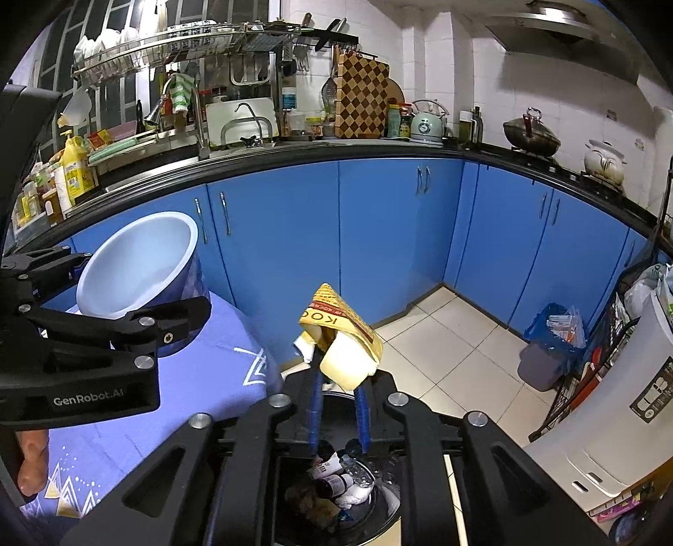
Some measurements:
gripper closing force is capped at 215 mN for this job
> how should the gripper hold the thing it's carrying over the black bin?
keep a light but steady grip on the crumpled packaging so it doesn't slip out before it's over the bin.
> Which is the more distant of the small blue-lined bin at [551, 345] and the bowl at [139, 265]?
small blue-lined bin
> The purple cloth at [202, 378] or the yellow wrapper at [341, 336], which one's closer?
yellow wrapper
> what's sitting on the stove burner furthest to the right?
a white kettle or pot
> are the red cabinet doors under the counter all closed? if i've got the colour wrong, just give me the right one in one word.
blue
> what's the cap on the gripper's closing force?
215 mN
